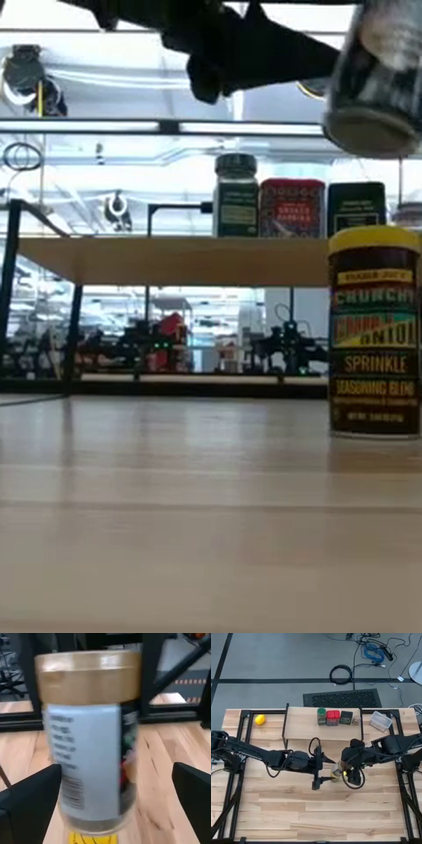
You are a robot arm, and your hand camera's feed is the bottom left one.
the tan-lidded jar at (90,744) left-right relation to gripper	Left
